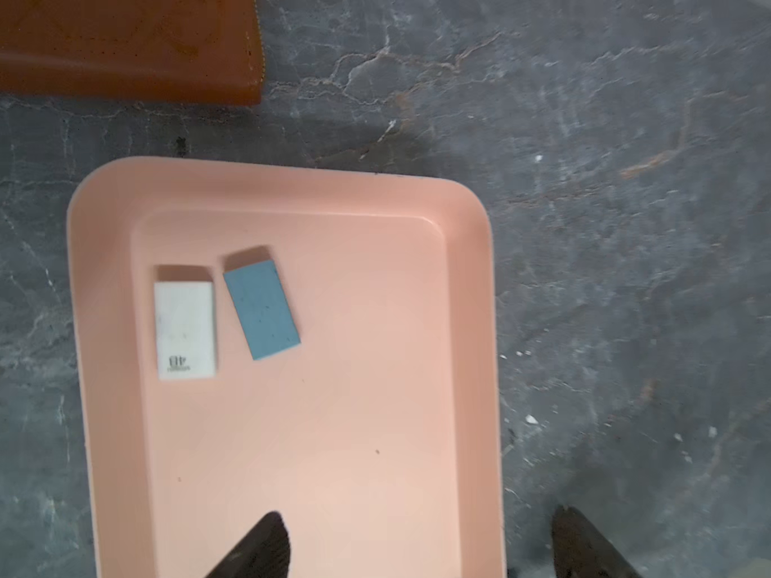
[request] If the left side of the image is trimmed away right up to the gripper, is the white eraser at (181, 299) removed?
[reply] Yes.
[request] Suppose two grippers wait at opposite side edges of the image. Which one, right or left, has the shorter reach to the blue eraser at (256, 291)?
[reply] Left.
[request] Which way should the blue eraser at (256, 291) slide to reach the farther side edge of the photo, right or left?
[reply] Right.
